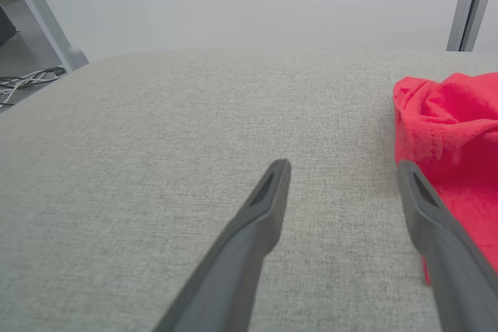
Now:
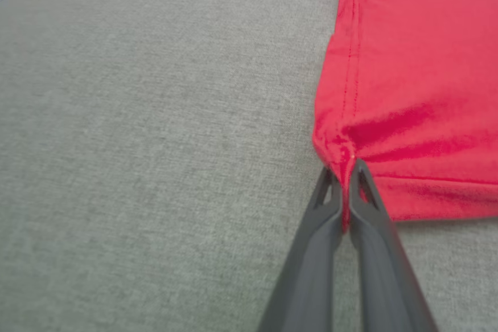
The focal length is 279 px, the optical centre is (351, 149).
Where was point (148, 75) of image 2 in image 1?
[55, 277]
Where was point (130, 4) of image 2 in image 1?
[59, 164]
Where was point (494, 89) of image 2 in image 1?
hidden
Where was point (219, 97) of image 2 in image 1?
[124, 306]
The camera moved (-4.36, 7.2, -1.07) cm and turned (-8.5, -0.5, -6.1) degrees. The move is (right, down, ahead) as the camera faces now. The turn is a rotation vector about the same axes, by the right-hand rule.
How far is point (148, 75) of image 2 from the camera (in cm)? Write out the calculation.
In image 1: (55, 277)
Lens distortion: too large to triangulate
Estimated depth ≈ 15.7 cm
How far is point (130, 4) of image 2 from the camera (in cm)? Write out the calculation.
In image 1: (59, 164)
Lens distortion: too large to triangulate
Estimated depth ≈ 21.0 cm
